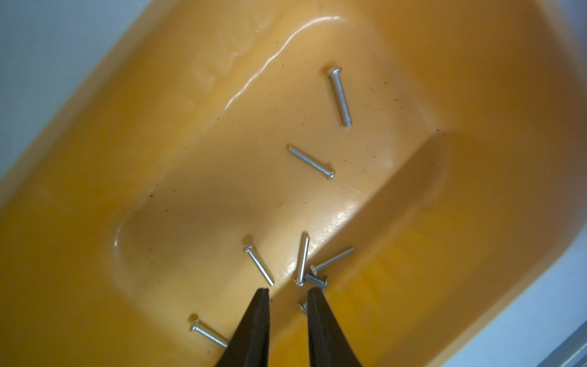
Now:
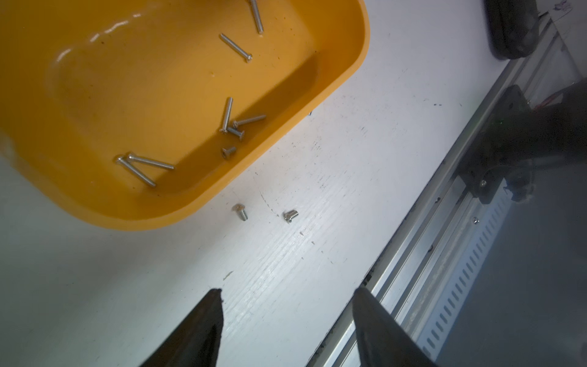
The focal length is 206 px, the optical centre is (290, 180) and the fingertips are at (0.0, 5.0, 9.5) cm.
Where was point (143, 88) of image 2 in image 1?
[203, 241]
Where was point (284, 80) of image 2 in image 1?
[383, 190]
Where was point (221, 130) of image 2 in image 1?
[296, 282]
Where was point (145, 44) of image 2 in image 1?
[197, 187]
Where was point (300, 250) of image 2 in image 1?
out of view
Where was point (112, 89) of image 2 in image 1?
[171, 249]
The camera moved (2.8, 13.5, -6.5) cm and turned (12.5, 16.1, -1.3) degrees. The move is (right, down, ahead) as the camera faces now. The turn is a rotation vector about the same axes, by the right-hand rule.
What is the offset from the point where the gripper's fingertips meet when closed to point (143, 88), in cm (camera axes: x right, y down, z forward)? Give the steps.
Match in image 1: (203, 241)
Lens distortion: small
With the camera's turn undone = (203, 241) rotated by (-12.5, -16.1, 1.3) degrees = (105, 310)
Disparity in y = 310 - 88 = 222 px
Pixels from centre = 310 - 180 = 130 px
Depth = (focal length * move down - pixels from centre * move ahead) / disparity = (206 * 13.5 - 130 * (-6.5)) / 222 = (2781 - (-845)) / 222 = 3626 / 222 = 16.3 cm
Right of the camera: about -11.6 cm
Down from the camera: about -6.9 cm
From the fingertips = (right, down, depth) - fingertips = (-11.6, -6.9, 16.3) - (0.0, 5.0, 9.5) = (-11.6, -11.9, 6.8) cm
Would the fingertips close on that exact spot? no
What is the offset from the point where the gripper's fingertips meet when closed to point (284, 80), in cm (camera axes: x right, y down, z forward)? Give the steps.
Match in image 1: (383, 190)
Lens distortion: small
With the camera's turn undone = (383, 190) rotated by (-12.5, -16.1, 1.3) degrees = (321, 235)
Disparity in y = 235 - 80 = 155 px
Pixels from centre = 235 - 180 = 55 px
Depth = (focal length * move down - pixels from centre * move ahead) / disparity = (206 * 13.5 - 55 * (-6.5)) / 155 = (2781 - (-357.5)) / 155 = 3138.5 / 155 = 20.2 cm
Right of the camera: about -0.5 cm
Down from the camera: about -9.2 cm
From the fingertips = (right, down, depth) - fingertips = (-0.5, -9.2, 20.2) - (0.0, 5.0, 9.5) = (-0.5, -14.2, 10.7) cm
Would the fingertips close on that exact spot? no
